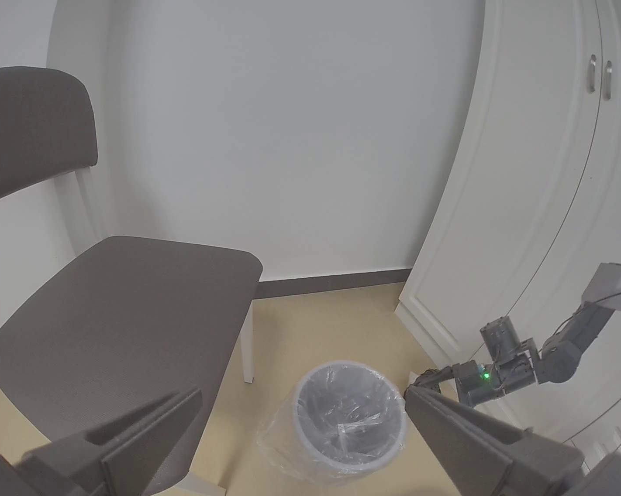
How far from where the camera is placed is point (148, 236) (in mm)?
650

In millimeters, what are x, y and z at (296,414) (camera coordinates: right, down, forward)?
(-23, 297, 336)

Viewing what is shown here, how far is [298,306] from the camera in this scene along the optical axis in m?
0.940

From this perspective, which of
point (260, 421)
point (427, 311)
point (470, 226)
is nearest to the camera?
point (260, 421)

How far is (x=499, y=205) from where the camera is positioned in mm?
548

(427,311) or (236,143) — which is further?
(427,311)

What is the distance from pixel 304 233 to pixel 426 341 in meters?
0.653

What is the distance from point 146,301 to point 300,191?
611 millimetres

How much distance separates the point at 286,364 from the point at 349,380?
11.02 inches

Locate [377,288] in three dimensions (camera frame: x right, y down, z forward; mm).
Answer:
(357, 207, 1157)

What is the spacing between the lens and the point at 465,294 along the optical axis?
0.649 meters

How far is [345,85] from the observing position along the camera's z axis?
0.641m

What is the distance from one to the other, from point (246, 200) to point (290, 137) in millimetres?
241

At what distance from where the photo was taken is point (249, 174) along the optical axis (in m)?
0.688

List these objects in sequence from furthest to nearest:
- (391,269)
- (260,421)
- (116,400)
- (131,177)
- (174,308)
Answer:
1. (391,269)
2. (131,177)
3. (260,421)
4. (174,308)
5. (116,400)

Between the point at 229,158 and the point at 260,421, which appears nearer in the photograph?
the point at 260,421

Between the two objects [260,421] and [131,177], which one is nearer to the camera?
[260,421]

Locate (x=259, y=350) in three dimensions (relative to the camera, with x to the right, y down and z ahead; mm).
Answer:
(-175, 349, 705)

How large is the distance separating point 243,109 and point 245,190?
0.809 ft

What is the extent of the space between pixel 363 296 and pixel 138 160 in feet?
3.456

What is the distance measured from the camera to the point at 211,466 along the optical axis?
1.166 ft

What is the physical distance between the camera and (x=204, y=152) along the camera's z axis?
1.998 ft

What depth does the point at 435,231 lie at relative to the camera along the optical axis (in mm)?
776
